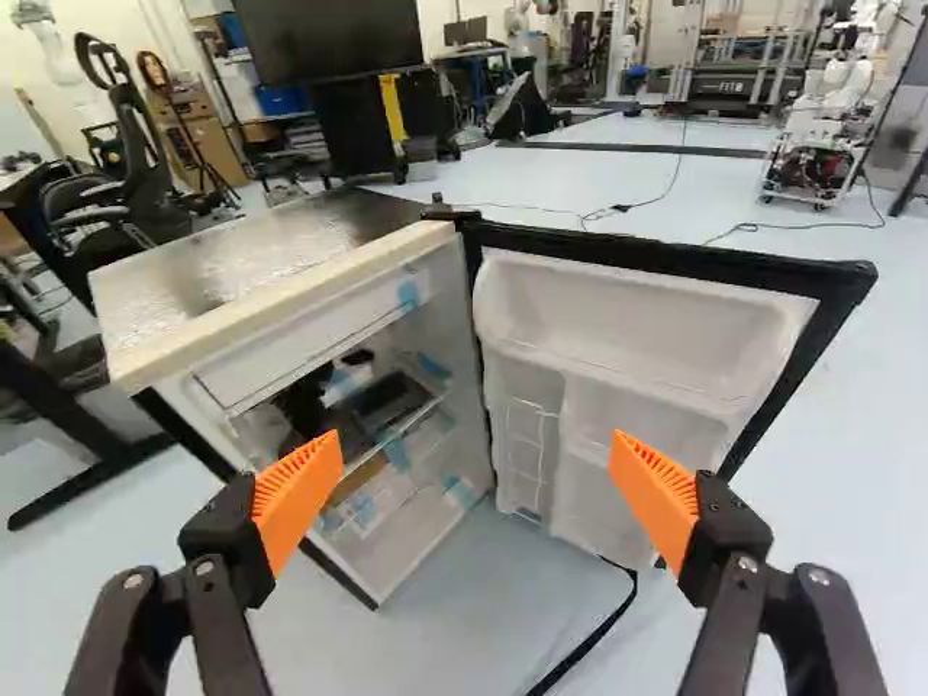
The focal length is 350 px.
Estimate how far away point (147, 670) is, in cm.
8.7
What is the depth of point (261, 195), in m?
3.818
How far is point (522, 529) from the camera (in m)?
0.939
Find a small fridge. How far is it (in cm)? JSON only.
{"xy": [524, 354], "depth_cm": 54.0}
